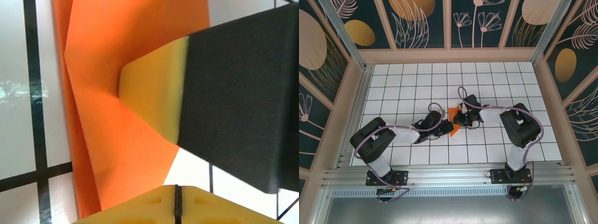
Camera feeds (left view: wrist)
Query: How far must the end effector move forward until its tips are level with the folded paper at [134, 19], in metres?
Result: 0.055 m
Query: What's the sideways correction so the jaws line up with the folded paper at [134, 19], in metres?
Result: left by 0.019 m
